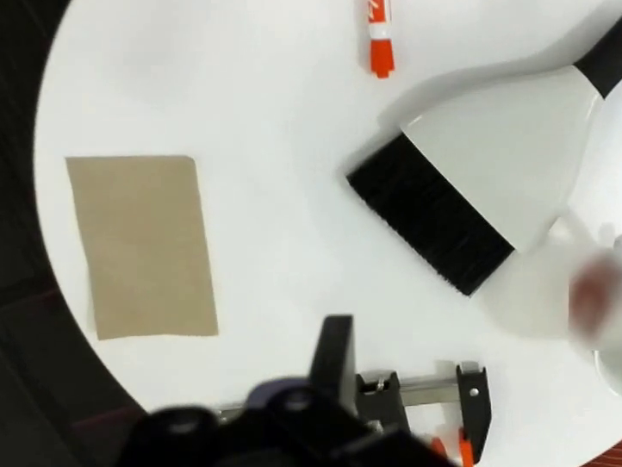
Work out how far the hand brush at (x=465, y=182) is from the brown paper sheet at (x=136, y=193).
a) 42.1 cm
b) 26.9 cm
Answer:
b)
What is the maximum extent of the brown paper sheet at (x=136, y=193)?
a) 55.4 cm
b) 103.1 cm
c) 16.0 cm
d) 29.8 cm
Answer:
c)
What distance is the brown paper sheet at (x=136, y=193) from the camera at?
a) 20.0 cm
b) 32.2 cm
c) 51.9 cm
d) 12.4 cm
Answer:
c)
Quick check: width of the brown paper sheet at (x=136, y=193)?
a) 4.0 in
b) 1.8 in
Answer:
a)
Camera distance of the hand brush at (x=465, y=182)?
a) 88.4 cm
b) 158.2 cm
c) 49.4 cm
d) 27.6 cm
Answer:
c)
